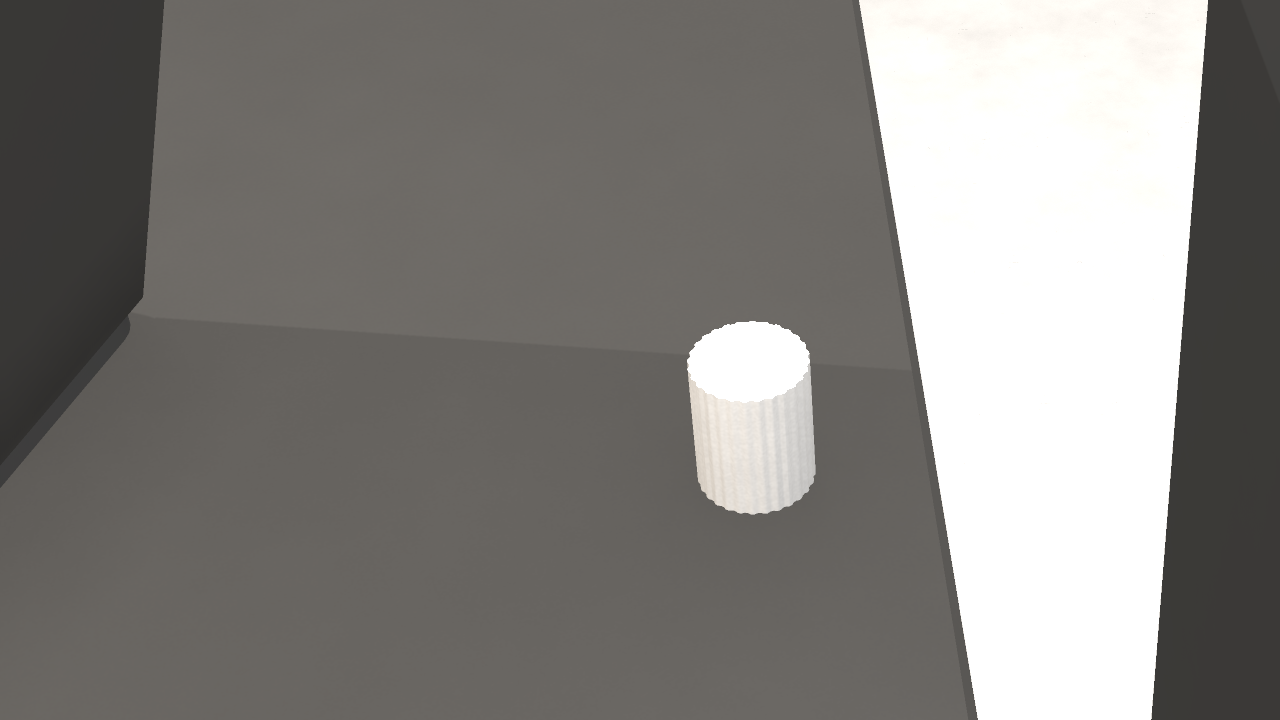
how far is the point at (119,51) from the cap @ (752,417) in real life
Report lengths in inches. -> ~5.6 in.
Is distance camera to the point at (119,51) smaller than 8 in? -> No.
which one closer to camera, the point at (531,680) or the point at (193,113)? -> The point at (531,680).
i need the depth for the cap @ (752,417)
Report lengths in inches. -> ~19.1 in.
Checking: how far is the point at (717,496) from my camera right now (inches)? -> ~19.8 in.
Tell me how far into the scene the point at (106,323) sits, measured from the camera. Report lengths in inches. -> ~21.4 in.
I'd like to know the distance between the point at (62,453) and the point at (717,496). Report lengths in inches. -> ~5.6 in.
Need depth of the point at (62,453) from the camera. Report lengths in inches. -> ~21.0 in.
